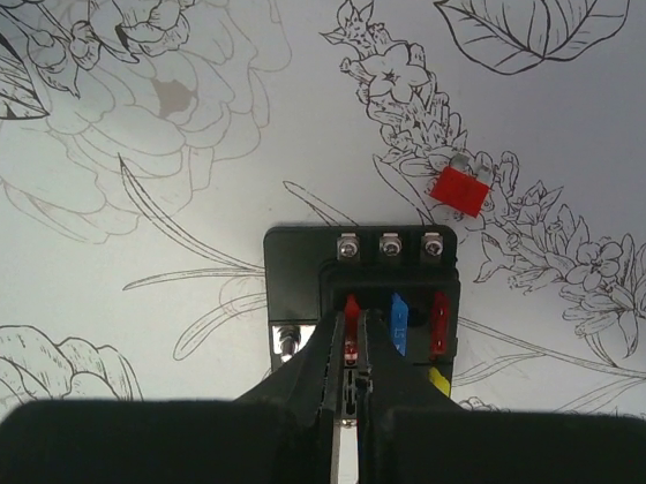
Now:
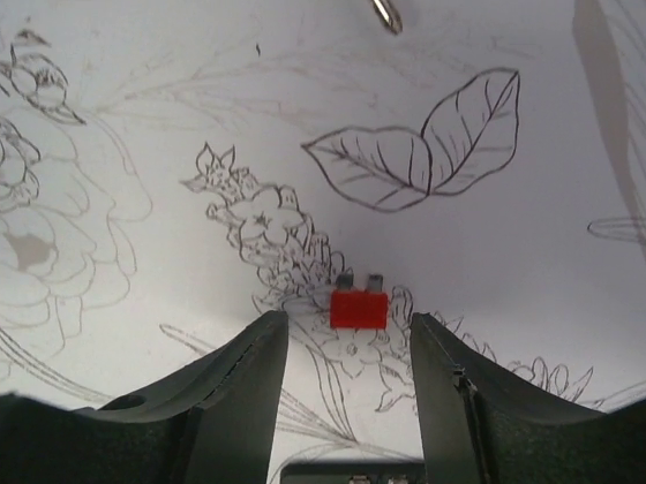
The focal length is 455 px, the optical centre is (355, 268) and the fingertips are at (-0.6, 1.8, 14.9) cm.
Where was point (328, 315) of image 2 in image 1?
[439, 181]
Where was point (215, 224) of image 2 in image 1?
[347, 78]
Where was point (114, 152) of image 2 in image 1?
[263, 0]
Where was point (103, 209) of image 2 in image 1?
[245, 57]
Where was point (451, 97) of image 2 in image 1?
out of view
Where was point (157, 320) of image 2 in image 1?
[281, 176]
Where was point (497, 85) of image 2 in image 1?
out of view
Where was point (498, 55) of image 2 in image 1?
out of view
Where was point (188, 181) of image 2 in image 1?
[327, 33]
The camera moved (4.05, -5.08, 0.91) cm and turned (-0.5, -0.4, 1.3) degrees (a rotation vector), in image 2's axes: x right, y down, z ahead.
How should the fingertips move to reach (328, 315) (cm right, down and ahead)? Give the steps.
Match in image 1: (439, 181)
Lens distortion: small
With the camera's turn undone = (439, 181) rotated by (0.5, 0.4, -1.3) degrees = (440, 175)
Shift in y = 175 − 315 = -140 px
Pixels from centre = 175 − 268 = -93 px
Depth = (focal length × move down − pixels from centre × move ahead) ÷ shift = (455 × (-5.08) − (-93) × 0.91) ÷ (-140) = (-2311.4 − (-84.63)) ÷ (-140) = -2226.77 ÷ (-140) = 15.9 cm
Right of the camera = (x − centre x) × depth ÷ focal length = (328 − 355) × 15.9 ÷ 455 = -0.9 cm
Down from the camera = (y − centre y) × depth ÷ focal length = (315 − 268) × 15.9 ÷ 455 = 1.6 cm
Offset = (right, down, depth) − fingertips = (-0.9, 1.6, 15.9) − (-0.6, 1.8, 14.9) = (-0.3, -0.2, 1.0) cm
Between the fingers? maybe
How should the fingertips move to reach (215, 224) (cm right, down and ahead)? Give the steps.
Match in image 1: (347, 78)
Lens distortion: small
With the camera's turn undone = (347, 78) rotated by (0.5, 0.4, -1.3) degrees = (346, 74)
Shift in y = 74 − 224 = -150 px
Pixels from centre = 74 − 268 = -194 px
Depth = (focal length × move down − pixels from centre × move ahead) ÷ shift = (455 × (-5.08) − (-194) × 0.91) ÷ (-150) = (-2311.4 − (-176.54)) ÷ (-150) = -2134.86 ÷ (-150) = 14.2 cm
Right of the camera = (x − centre x) × depth ÷ focal length = (215 − 355) × 14.2 ÷ 455 = -4.4 cm
Down from the camera = (y − centre y) × depth ÷ focal length = (224 − 268) × 14.2 ÷ 455 = -1.4 cm
Offset = (right, down, depth) − fingertips = (-4.4, -1.4, 14.2) − (-0.6, 1.8, 14.9) = (-3.8, -3.2, -0.7) cm
Between the fingers? no
